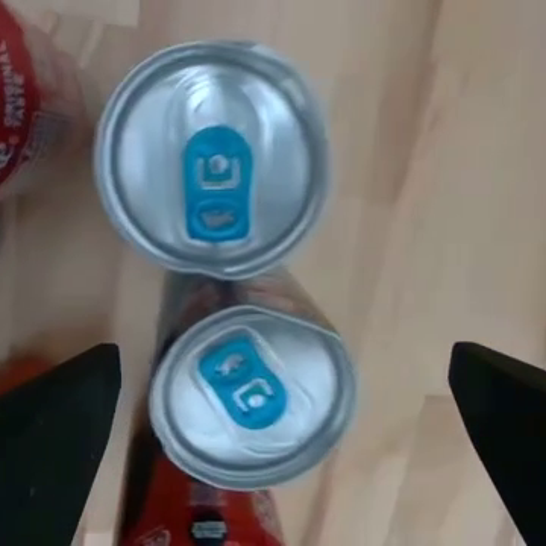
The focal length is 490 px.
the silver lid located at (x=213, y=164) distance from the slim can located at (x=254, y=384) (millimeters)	52
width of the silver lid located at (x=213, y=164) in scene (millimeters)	51
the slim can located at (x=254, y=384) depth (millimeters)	118
